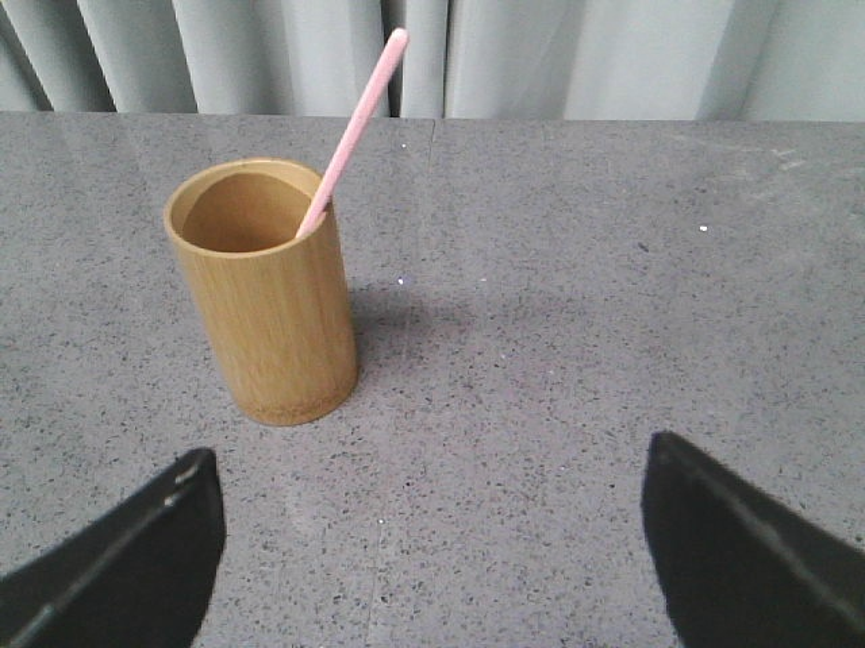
Give the true size of the cup at (x=268, y=290) along its longest axis. Use a full sentence. The true length of the cup at (x=268, y=290), not its pixel size, is 14.6cm.
width of the cup at (x=268, y=290)? Use a full sentence. The width of the cup at (x=268, y=290) is 7.3cm.
Tell me: the cup at (x=268, y=290) or the pale pink chopstick at (x=392, y=53), which is nearer the camera? Use a full sentence. Depth-wise, of the cup at (x=268, y=290) and the pale pink chopstick at (x=392, y=53), the nearer is the pale pink chopstick.
Could you tell me how far apart the pale pink chopstick at (x=392, y=53) and the cup at (x=268, y=290) really are? Use a full sentence. The Euclidean distance from the pale pink chopstick at (x=392, y=53) to the cup at (x=268, y=290) measures 11.8cm.
